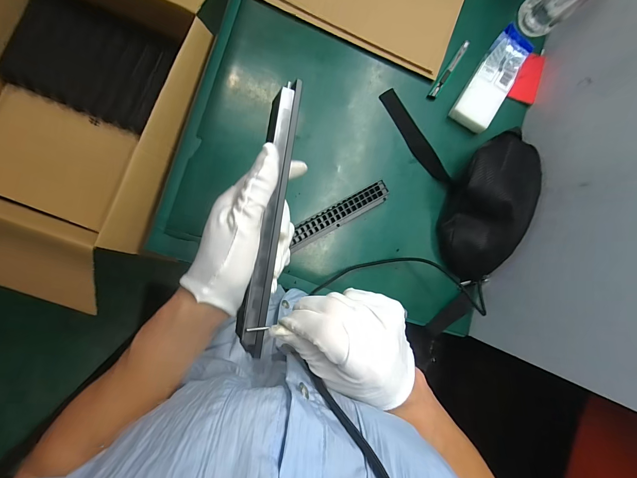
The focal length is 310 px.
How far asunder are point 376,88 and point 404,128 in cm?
9.2

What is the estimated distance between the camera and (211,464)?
0.524ft

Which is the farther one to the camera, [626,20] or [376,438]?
[626,20]

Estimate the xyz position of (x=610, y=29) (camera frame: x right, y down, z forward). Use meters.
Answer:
(0.453, -0.325, 0.481)

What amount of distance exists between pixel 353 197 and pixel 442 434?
38.1cm

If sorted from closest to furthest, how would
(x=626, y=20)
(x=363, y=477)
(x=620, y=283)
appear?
(x=363, y=477), (x=620, y=283), (x=626, y=20)

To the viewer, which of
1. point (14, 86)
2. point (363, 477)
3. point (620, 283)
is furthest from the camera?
point (14, 86)

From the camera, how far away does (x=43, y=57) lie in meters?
0.70

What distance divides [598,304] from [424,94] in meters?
0.45

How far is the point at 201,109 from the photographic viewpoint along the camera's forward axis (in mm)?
548

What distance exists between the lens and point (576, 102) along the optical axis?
0.51m

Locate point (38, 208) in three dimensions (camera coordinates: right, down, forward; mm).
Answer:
(-645, -69, 716)

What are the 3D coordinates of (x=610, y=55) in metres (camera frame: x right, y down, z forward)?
(0.442, -0.277, 0.470)

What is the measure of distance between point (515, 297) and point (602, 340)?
13.4 centimetres

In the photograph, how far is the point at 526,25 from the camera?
622 millimetres

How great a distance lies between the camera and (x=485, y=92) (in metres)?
0.58

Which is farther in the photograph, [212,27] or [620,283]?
[212,27]

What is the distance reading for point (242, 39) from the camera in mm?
562

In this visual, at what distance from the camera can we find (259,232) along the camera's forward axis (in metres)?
0.24

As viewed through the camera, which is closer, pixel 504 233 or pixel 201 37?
pixel 504 233

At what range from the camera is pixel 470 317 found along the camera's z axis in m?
0.60

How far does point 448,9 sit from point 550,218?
0.45 meters

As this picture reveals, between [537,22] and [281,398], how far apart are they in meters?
0.82
